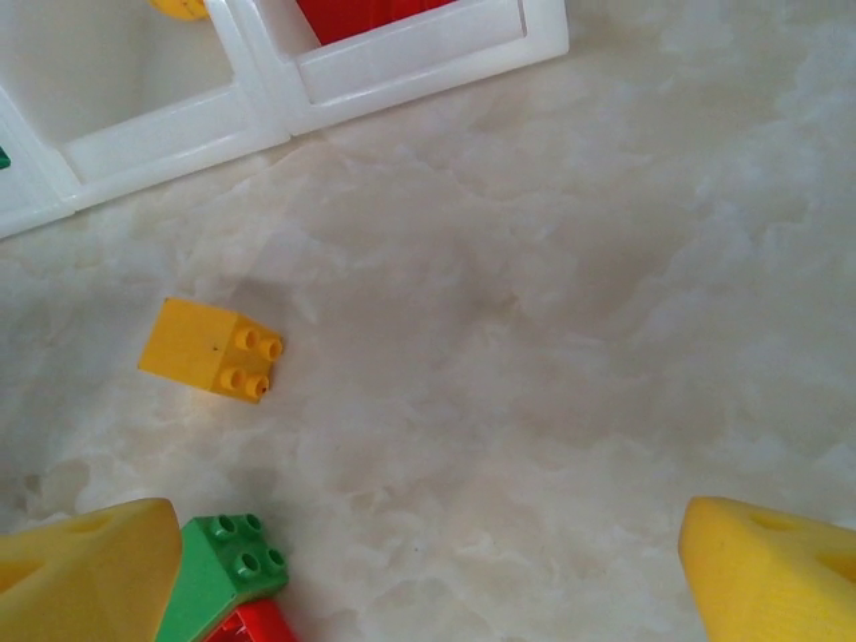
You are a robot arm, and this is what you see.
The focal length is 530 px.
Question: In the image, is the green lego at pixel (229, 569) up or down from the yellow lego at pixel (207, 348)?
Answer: Down

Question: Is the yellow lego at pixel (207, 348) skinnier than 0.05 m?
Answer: Yep

